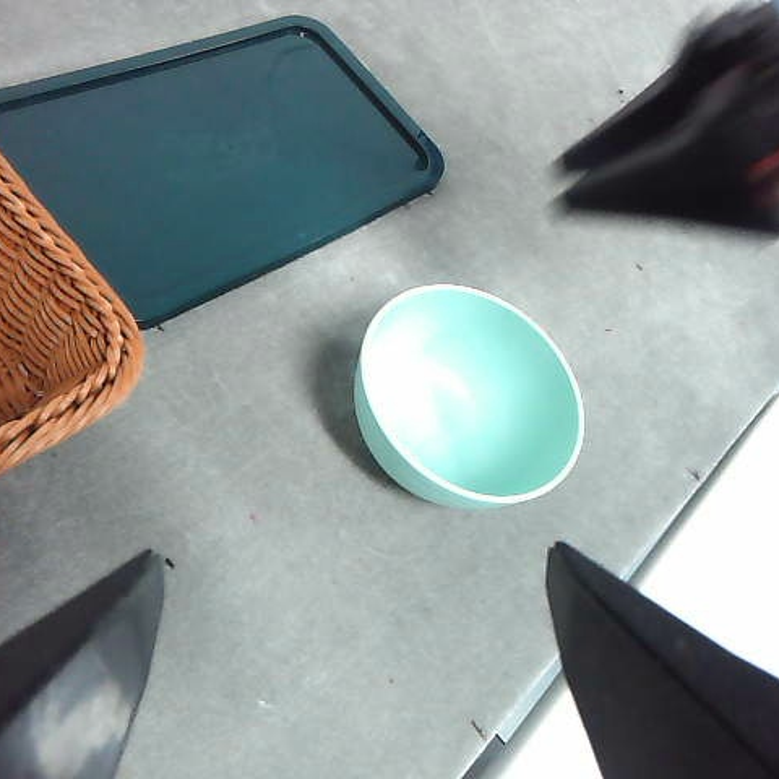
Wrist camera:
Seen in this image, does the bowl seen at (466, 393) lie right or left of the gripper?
right
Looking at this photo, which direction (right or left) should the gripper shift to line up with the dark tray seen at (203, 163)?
left
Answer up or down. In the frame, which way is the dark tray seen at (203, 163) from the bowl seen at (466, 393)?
up
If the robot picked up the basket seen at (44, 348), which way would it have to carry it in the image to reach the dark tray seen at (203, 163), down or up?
up
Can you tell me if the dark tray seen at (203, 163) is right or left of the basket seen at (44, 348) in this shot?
right
